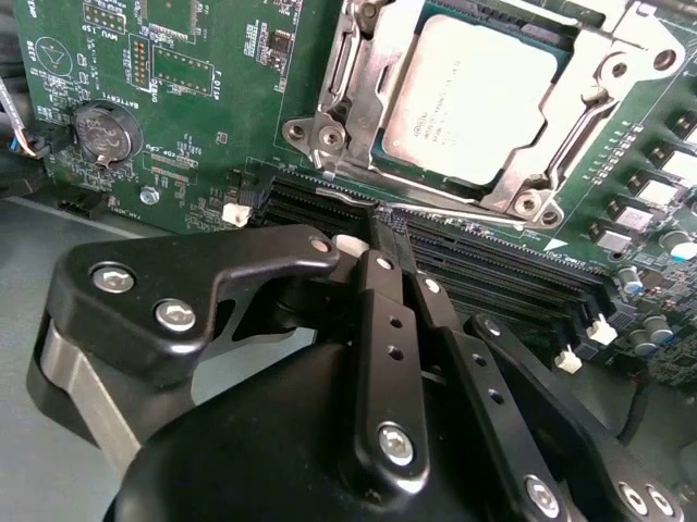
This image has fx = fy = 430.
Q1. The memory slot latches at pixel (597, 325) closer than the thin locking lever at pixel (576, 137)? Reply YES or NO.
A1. NO

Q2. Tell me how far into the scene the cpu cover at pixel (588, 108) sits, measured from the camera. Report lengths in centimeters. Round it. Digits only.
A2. 13

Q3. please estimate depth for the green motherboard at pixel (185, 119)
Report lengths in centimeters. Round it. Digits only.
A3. 15

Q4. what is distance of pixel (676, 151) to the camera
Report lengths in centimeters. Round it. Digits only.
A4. 13

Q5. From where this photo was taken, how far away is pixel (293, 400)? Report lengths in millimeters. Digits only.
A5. 74

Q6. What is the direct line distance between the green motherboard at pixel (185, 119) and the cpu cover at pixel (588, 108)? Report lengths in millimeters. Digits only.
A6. 130

